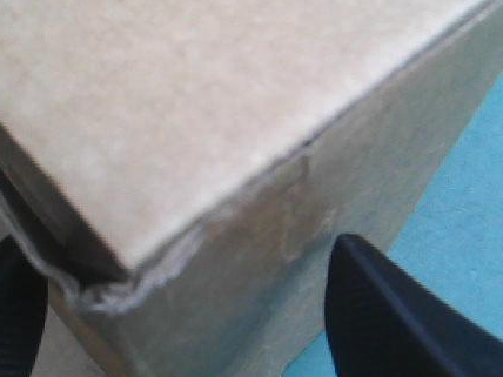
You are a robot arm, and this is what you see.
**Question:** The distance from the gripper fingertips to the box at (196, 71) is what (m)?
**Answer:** 0.056

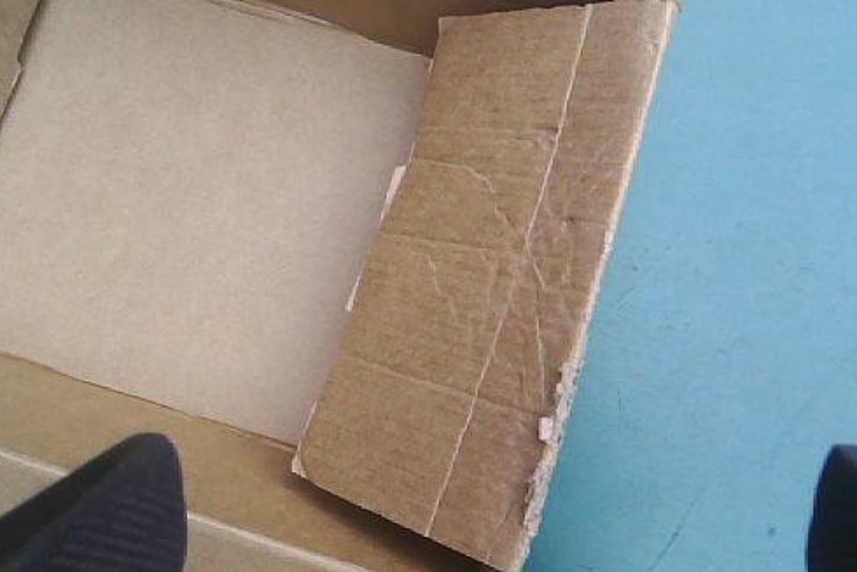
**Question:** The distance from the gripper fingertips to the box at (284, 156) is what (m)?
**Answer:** 0.271

